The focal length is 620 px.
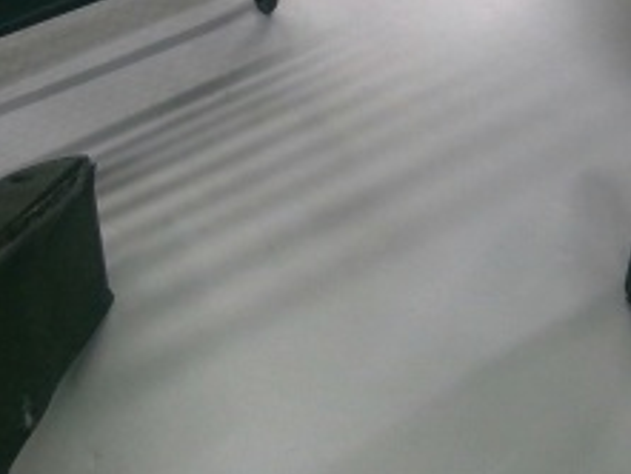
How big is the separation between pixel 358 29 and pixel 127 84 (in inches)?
1.89

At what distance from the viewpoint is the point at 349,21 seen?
128mm

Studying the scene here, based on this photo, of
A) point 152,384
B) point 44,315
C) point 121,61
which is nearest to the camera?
point 44,315

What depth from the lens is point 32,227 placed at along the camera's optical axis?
0.073 meters

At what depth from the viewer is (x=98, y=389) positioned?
0.096 m

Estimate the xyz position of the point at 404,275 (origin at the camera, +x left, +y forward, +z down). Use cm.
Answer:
(-1.5, 10.3, 0.6)

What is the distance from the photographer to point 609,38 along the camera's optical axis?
125 mm

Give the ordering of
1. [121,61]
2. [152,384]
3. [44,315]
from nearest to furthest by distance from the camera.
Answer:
[44,315] → [152,384] → [121,61]

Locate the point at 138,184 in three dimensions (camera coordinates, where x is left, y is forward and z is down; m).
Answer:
(0.032, 0.111, -0.010)

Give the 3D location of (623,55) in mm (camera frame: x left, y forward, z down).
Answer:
(-63, 123, -37)

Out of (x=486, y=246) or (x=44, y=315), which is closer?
(x=44, y=315)

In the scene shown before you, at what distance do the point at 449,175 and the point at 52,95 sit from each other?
7.7cm

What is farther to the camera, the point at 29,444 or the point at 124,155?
the point at 124,155

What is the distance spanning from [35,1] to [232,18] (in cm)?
4.4

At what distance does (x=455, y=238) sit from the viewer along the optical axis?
0.347 ft

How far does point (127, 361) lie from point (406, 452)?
45mm

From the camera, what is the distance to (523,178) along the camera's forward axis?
0.111 m

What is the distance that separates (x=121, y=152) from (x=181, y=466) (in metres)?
0.056

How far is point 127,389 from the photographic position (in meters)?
0.096

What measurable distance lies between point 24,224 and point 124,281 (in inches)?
1.25

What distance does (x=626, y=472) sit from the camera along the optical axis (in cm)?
9.0

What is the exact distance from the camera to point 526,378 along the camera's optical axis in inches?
3.78

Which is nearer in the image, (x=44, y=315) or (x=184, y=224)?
(x=44, y=315)
